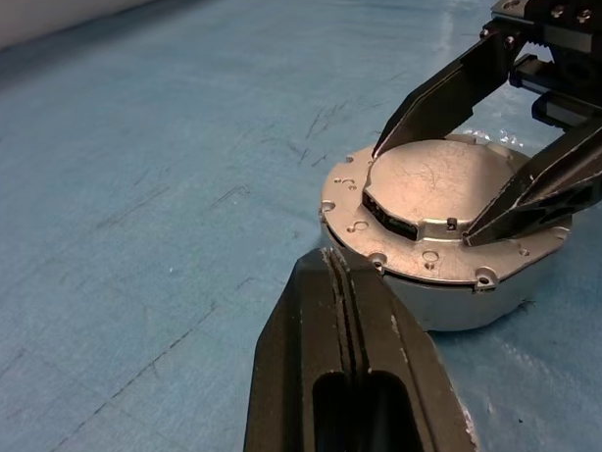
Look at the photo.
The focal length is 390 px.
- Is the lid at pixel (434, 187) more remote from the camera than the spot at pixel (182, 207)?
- no
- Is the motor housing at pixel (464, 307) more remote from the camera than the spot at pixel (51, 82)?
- no
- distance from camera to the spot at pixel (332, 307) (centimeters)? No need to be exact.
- 7 centimeters
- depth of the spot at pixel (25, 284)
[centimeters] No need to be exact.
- 18 centimeters
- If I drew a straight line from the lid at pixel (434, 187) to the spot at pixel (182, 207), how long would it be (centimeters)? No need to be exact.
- 13 centimeters
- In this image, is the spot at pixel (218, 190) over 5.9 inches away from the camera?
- yes
